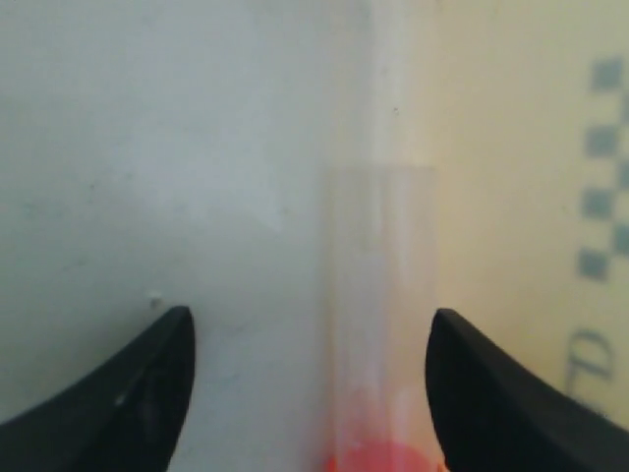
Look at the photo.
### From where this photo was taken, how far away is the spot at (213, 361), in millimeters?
120mm.

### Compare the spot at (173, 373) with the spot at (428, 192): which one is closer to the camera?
The spot at (173, 373).

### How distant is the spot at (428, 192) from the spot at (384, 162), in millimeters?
18mm.

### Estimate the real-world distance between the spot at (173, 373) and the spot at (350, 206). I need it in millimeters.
60mm.

